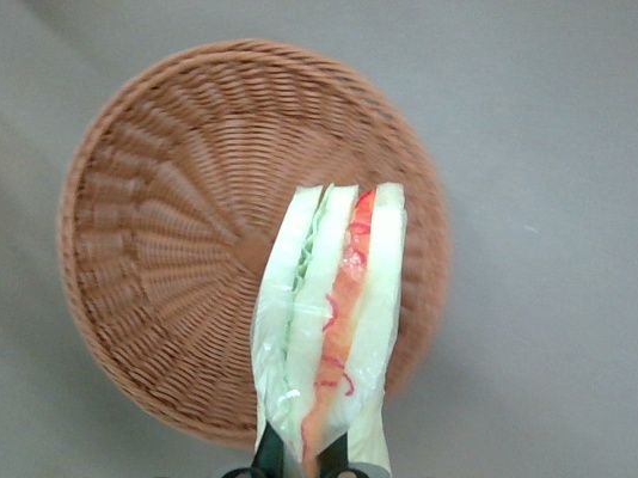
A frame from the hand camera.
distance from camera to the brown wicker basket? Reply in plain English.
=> Around 37.6 cm.
